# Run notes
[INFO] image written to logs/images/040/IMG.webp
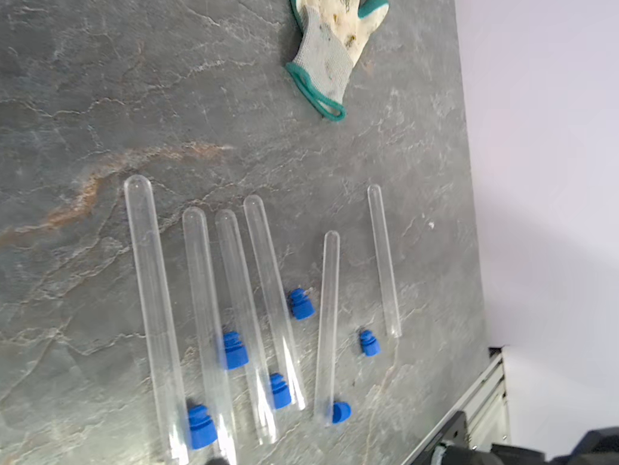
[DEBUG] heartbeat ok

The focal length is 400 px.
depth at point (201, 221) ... 9.9 in
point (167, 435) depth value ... 8.9 in
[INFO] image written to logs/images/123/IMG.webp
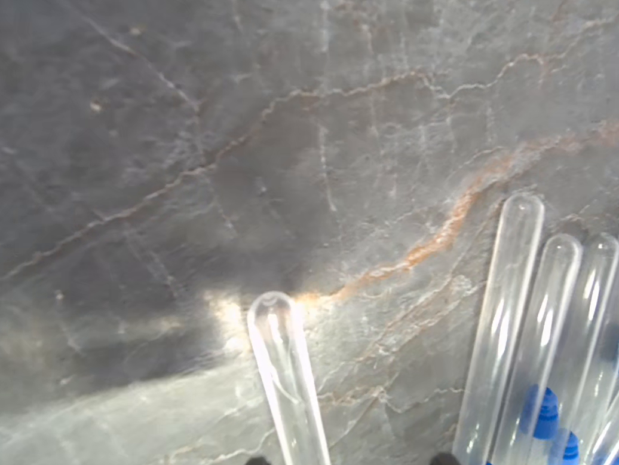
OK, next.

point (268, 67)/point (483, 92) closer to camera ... point (268, 67)
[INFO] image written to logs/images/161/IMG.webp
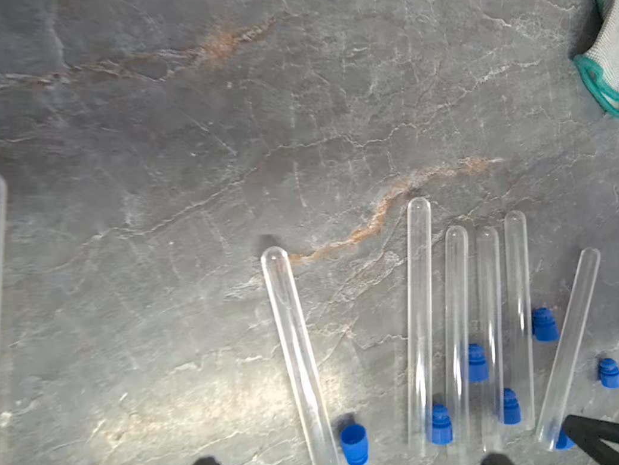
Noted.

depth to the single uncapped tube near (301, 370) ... 8.2 in
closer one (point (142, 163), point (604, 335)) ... point (142, 163)
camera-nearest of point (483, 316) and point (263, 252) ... point (263, 252)
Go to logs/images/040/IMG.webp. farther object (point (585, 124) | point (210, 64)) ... point (585, 124)
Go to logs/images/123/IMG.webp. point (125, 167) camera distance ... 3.5 in
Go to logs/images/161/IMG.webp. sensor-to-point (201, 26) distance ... 7.3 in
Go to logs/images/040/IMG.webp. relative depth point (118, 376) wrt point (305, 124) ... -5.1 in
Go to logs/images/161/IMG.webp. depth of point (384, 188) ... 8.9 in
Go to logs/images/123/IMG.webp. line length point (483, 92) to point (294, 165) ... 2.4 in
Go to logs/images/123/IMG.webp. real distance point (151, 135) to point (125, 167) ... 0.3 in
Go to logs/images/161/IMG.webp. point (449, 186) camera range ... 9.6 in
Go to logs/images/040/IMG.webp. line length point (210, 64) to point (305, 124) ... 3.6 in
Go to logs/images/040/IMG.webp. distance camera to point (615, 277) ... 22.9 in
